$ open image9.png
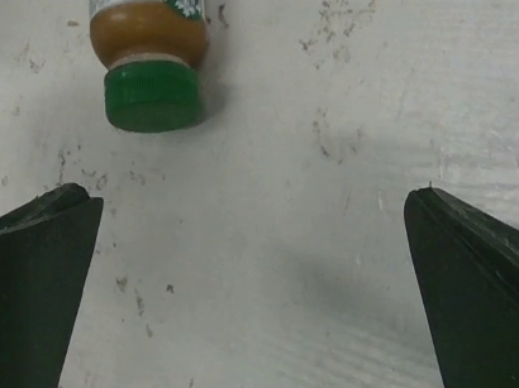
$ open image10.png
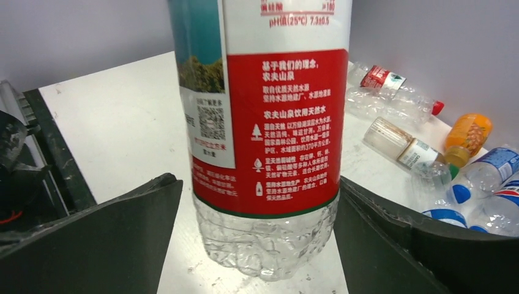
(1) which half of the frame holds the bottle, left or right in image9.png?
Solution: left
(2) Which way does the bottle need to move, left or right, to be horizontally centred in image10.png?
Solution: left
